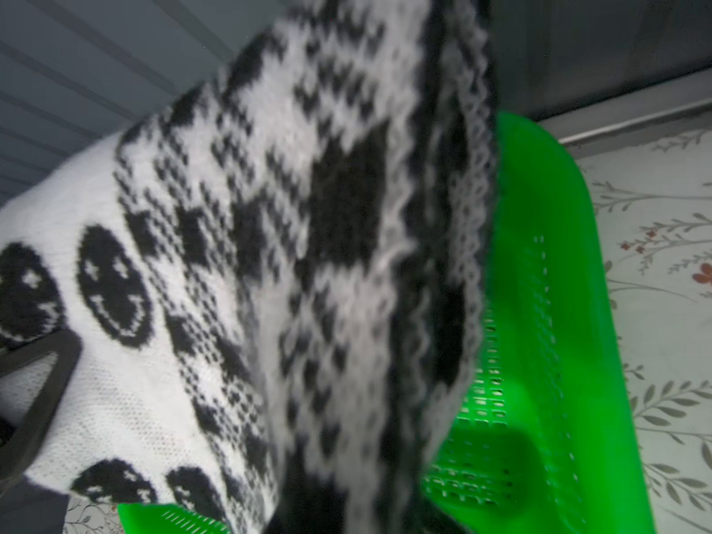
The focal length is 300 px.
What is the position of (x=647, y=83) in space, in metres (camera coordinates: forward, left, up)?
(0.186, -0.177, 0.104)

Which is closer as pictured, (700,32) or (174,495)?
(700,32)

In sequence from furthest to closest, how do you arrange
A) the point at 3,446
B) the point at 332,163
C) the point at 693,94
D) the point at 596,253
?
1. the point at 693,94
2. the point at 3,446
3. the point at 596,253
4. the point at 332,163

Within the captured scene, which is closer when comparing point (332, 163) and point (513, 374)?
point (332, 163)

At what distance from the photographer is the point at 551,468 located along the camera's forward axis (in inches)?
6.67

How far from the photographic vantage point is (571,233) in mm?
133

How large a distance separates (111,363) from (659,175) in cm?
35.5

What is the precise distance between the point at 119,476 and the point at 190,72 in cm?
24.4

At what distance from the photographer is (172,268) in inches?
5.24

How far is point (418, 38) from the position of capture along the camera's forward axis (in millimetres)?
53

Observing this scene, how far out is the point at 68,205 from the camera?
156mm

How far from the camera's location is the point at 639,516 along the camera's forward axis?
0.383 feet

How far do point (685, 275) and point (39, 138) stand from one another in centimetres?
47.2

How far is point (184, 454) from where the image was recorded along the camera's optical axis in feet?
0.584

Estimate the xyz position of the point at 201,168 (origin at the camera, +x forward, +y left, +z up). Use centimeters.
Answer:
(9.9, 5.2, 3.1)

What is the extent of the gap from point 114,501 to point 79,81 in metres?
0.261

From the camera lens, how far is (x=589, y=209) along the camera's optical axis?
0.131m
